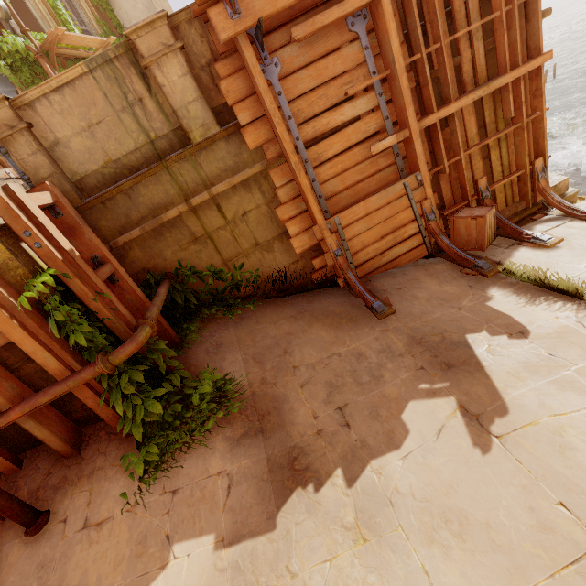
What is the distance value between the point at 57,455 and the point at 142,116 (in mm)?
4722

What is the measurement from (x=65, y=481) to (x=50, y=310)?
204 cm

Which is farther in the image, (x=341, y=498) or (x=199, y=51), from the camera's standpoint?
(x=199, y=51)

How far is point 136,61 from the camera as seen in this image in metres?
4.10

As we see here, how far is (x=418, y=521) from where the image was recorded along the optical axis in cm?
237

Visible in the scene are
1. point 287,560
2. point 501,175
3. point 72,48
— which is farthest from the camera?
point 72,48

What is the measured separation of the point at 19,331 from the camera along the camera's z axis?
2.89 m

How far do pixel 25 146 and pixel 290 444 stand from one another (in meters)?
5.29

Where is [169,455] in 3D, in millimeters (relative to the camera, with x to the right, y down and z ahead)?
(-1384, 1827, 3293)

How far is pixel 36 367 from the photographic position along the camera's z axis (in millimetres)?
3367

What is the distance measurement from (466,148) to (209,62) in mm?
4681

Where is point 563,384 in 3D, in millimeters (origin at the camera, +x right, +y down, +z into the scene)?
(2588, 871, 2803)

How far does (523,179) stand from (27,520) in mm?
9129

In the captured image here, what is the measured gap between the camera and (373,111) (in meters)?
4.86

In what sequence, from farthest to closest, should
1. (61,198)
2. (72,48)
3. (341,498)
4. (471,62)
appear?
(72,48), (471,62), (61,198), (341,498)

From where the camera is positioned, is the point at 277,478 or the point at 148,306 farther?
the point at 148,306

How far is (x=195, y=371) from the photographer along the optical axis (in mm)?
4270

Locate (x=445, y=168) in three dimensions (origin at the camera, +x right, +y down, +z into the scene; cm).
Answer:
(275, -225, 528)

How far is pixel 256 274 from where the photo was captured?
5.54m

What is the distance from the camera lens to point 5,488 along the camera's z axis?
3473mm

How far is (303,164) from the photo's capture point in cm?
488

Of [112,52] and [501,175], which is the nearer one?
[112,52]

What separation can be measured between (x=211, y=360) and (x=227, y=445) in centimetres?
136
